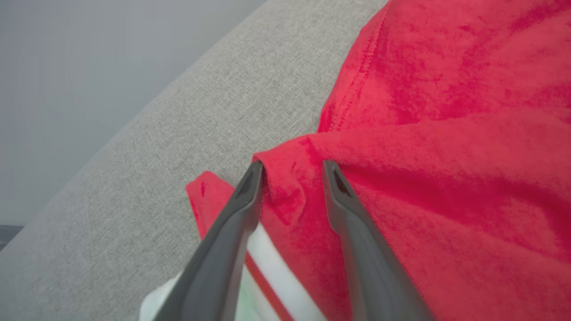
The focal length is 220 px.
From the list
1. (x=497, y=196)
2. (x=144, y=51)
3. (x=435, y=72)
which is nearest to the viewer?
(x=497, y=196)

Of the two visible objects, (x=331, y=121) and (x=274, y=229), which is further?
(x=331, y=121)

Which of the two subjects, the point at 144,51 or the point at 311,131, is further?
the point at 144,51

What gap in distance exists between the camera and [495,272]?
2.95 inches

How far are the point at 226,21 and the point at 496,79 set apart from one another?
40.0cm

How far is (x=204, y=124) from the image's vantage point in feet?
0.504

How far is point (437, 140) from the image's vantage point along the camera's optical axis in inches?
3.72

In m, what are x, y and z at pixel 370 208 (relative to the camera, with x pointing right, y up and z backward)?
(0.038, -0.024, -0.096)

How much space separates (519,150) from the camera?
84 mm

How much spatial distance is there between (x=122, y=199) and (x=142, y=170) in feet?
0.075

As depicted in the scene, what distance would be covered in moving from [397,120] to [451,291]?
78 mm

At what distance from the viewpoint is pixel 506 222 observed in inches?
3.19

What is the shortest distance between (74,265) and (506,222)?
0.774 ft

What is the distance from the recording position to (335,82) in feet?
0.454

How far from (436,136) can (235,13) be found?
1.330ft

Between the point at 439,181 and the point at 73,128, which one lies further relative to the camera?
the point at 73,128

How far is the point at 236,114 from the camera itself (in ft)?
0.490

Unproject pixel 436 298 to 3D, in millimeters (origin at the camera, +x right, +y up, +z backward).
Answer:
(56, -53, -77)

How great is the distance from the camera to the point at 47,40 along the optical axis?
25.1cm

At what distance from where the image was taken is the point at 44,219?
163mm

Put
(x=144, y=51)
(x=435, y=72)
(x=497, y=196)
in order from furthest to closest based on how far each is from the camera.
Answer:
(x=144, y=51) > (x=435, y=72) > (x=497, y=196)

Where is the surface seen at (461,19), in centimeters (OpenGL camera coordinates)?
(9.9, 7.6, -11.6)

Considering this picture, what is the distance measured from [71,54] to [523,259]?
18.12 inches
